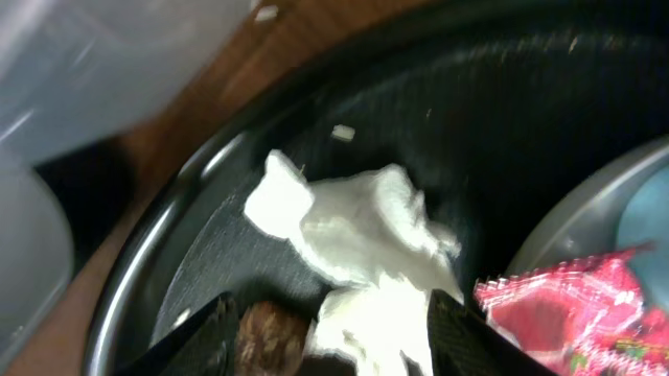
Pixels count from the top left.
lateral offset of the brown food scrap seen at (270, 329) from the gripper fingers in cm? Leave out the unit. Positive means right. -2.3
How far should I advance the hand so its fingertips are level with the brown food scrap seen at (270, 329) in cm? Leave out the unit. 1.8
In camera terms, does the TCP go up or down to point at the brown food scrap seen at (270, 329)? down
